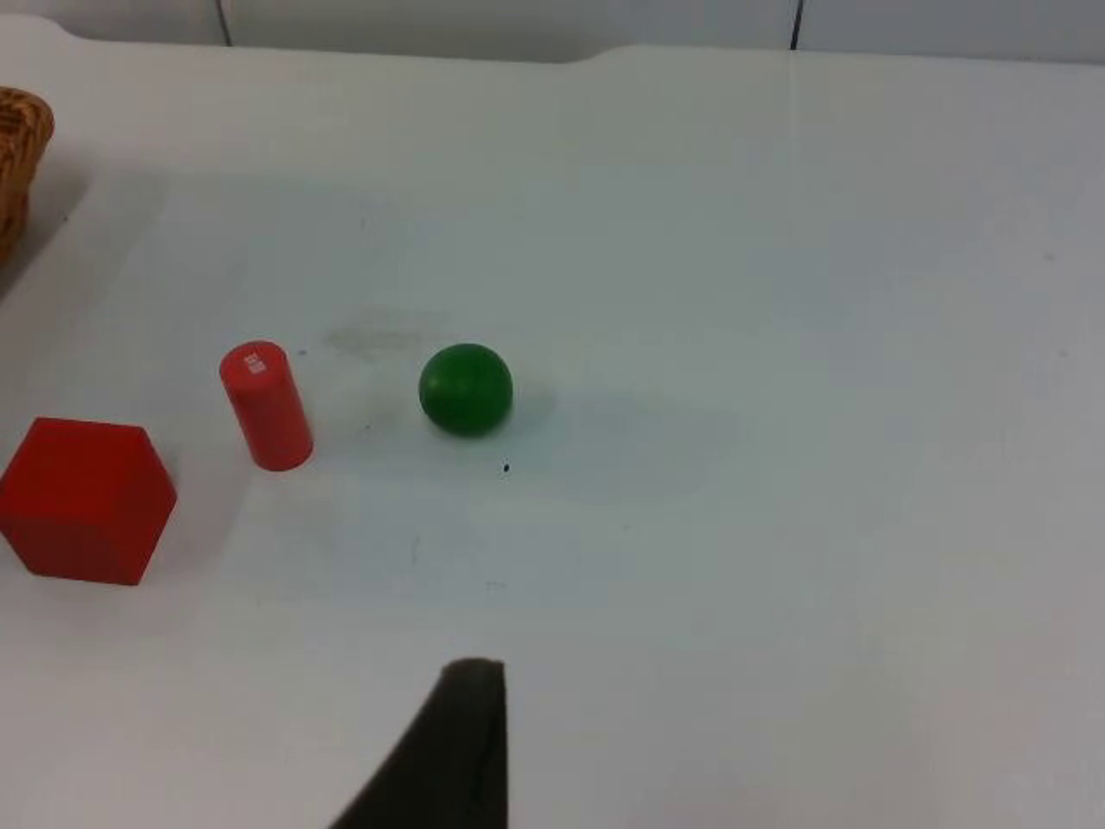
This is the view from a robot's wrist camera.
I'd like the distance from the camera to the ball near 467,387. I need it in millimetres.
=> approximately 486 millimetres
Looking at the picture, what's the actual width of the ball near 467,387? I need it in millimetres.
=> approximately 43 millimetres
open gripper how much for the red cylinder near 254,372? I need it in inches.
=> approximately 1.1 inches
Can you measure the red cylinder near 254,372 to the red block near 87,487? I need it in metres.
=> approximately 0.081 metres
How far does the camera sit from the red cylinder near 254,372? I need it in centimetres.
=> approximately 45.4 centimetres
